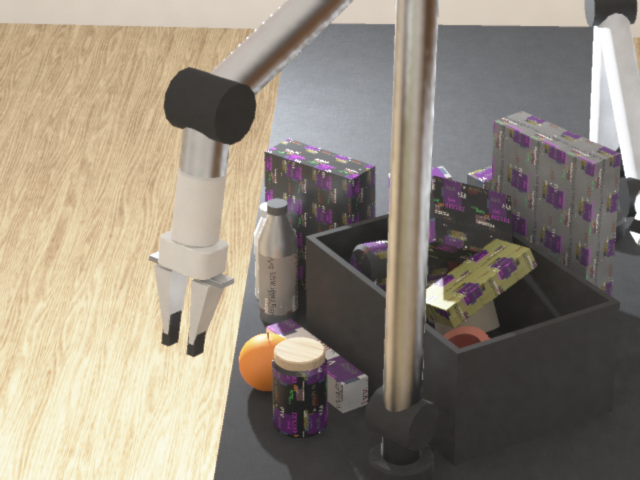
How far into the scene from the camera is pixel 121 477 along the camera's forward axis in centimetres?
425.1

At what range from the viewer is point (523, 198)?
2.915m

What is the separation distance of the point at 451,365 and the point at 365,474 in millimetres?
185

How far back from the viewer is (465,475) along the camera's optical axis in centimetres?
263.7

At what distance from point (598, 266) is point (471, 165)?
0.635 meters

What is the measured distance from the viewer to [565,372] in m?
2.695

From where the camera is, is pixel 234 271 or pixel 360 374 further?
pixel 234 271

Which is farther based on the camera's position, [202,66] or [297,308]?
[202,66]

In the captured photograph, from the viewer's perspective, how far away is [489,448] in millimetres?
2677

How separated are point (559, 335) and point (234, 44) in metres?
3.852

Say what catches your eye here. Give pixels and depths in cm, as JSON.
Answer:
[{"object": "bottle", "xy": [277, 266], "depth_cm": 294.5}]

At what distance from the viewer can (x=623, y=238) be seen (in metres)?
3.228

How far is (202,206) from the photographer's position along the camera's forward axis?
2.102 m

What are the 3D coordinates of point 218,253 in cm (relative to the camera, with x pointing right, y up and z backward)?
(-10.6, -1.4, -212.8)

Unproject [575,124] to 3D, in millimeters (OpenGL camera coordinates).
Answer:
(455, 206, -3621)

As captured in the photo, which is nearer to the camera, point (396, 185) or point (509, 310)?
point (396, 185)

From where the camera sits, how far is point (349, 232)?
2.894 metres

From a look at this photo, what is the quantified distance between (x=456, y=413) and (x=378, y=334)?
18.9 centimetres
